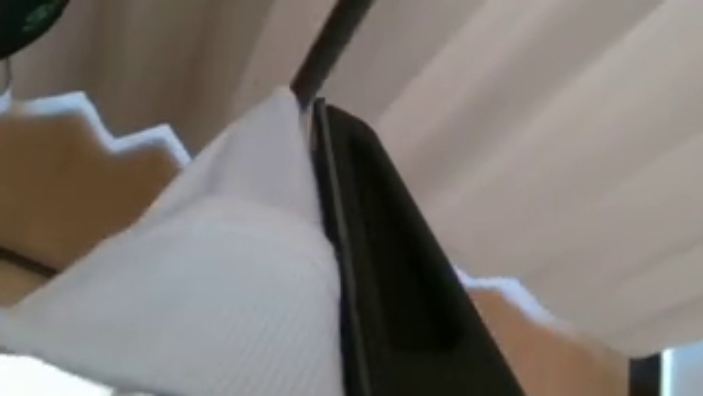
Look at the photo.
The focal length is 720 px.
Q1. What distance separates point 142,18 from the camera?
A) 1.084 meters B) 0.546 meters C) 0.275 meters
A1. A)

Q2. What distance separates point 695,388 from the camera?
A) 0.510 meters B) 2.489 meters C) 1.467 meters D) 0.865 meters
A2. C)

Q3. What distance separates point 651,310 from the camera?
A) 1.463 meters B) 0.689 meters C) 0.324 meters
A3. A)

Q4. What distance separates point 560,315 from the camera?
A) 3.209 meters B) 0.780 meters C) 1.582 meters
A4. C)

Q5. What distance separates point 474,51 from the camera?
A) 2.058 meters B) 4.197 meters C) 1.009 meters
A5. C)

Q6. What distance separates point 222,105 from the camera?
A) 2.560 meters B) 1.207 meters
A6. B)

